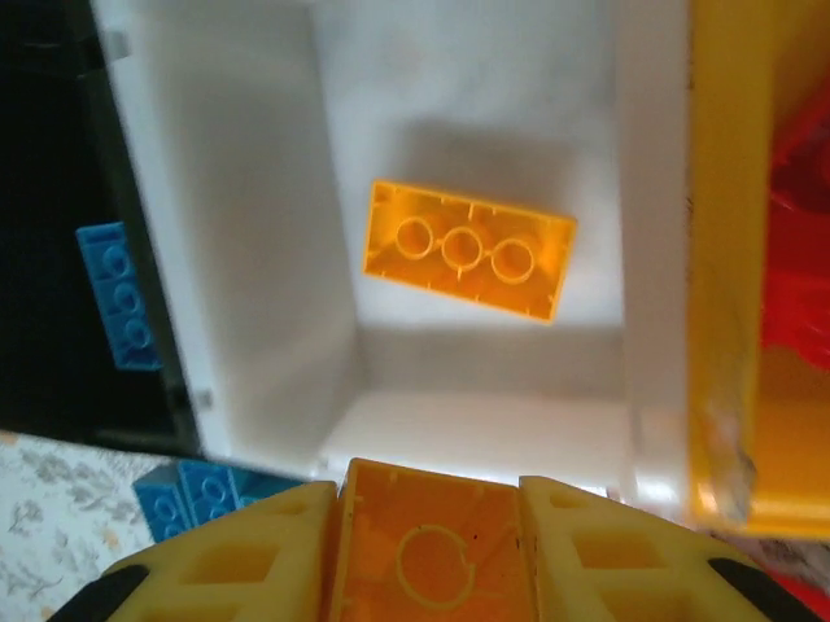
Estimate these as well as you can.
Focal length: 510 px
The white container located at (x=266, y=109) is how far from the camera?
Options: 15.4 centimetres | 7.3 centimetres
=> 15.4 centimetres
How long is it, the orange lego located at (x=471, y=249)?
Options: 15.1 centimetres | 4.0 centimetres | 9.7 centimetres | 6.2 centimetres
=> 6.2 centimetres
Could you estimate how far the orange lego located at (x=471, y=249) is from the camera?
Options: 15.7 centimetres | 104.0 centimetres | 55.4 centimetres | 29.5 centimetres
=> 15.7 centimetres
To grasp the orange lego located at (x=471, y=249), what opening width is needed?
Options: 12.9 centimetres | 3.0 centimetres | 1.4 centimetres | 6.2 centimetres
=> 3.0 centimetres
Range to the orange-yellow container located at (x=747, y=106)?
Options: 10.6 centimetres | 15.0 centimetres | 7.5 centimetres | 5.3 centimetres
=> 7.5 centimetres
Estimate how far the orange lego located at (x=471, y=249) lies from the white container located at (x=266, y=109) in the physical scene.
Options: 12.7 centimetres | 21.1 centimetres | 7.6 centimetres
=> 7.6 centimetres
